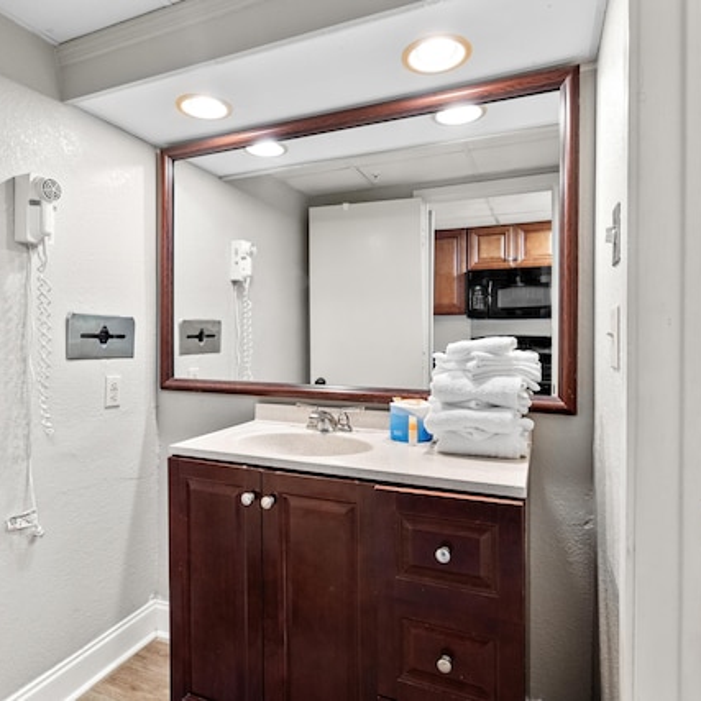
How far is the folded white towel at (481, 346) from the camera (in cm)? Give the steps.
Edges: (445, 350), (517, 343)
Real span ≈ 19.9 cm
Apparent span = √((517 − 445)² + (350 − 343)²) = 72 px
Focal length ≈ 480 px
Depth = focal length × real span / apparent span = 480 × 19.9 / 72 = 132.7 cm
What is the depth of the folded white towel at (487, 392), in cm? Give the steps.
Edges: (429, 383), (532, 395)
Real span ≈ 27.8 cm
Apparent span = √((532 − 429)² + (395 − 383)²) = 104 px
Depth = focal length × real span / apparent span = 480 × 27.8 / 104 = 128.3 cm
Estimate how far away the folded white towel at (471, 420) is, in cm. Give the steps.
Edges: (425, 416), (532, 428)
Real span ≈ 29.2 cm
Apparent span = √((532 − 425)² + (428 − 416)²) = 108 px
Depth = focal length × real span / apparent span = 480 × 29.2 / 108 = 129.8 cm
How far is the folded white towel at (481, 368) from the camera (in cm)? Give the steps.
Edges: (433, 362), (541, 367)
Real span ≈ 29.6 cm
Apparent span = √((541 − 433)² + (367 − 362)²) = 108 px
Depth = focal length × real span / apparent span = 480 × 29.6 / 108 = 131.6 cm
